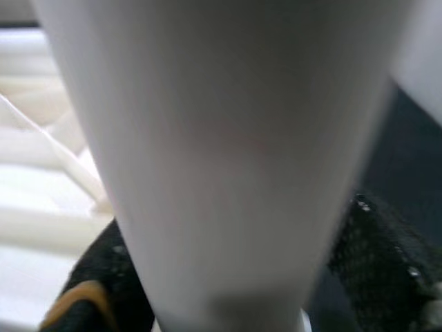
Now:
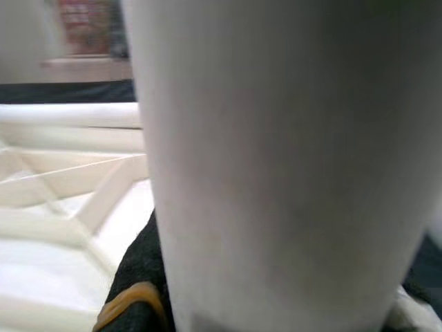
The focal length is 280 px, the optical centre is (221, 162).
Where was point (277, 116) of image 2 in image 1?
out of view
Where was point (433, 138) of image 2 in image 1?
out of view
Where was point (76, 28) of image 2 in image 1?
out of view
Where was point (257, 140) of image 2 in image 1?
out of view
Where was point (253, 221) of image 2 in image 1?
out of view
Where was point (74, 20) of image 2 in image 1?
out of view
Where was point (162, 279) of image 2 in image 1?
on the gripper
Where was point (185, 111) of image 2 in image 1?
out of view
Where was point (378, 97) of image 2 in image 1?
out of view
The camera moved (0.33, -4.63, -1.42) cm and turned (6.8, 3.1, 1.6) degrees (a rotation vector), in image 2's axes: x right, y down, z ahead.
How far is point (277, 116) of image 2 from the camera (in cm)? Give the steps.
Same point in image 1: out of view, so can't triangulate
Depth: about 4.8 cm
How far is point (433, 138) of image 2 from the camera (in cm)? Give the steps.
Same point in image 1: out of view, so can't triangulate
Depth: about 5.1 cm
